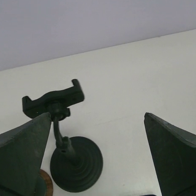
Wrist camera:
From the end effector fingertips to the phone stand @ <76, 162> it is 0.212 metres.
